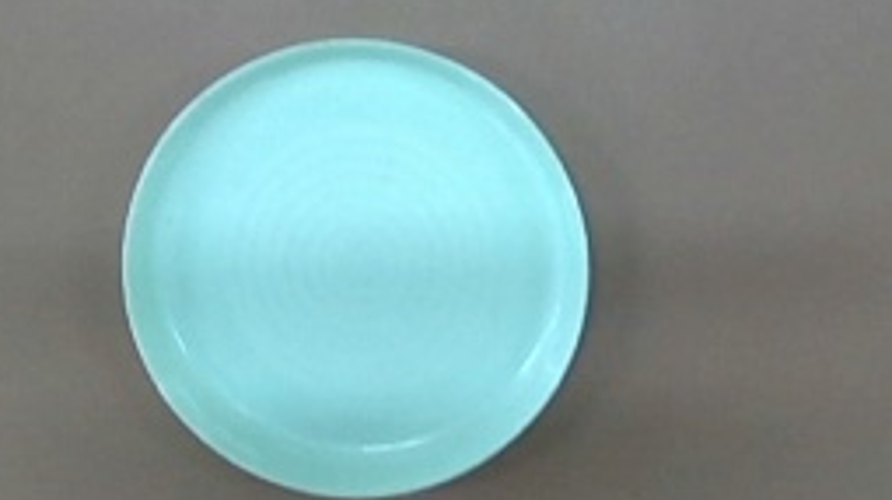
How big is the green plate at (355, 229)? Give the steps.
Real size ≈ 18.5 cm
Edges: (124, 267), (585, 267)
Apparent size = 585 − 124 = 461 px
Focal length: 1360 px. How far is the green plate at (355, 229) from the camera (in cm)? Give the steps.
Depth = focal length × real size / apparent size = 1360 × 18.5 / 461 = 54.6 cm
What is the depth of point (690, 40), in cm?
54.2
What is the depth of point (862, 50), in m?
0.541
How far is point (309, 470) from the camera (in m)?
0.559
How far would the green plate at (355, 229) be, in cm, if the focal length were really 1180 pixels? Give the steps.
Depth = focal length × real size / apparent size = 1180 × 18.5 / 461 = 47.4 cm
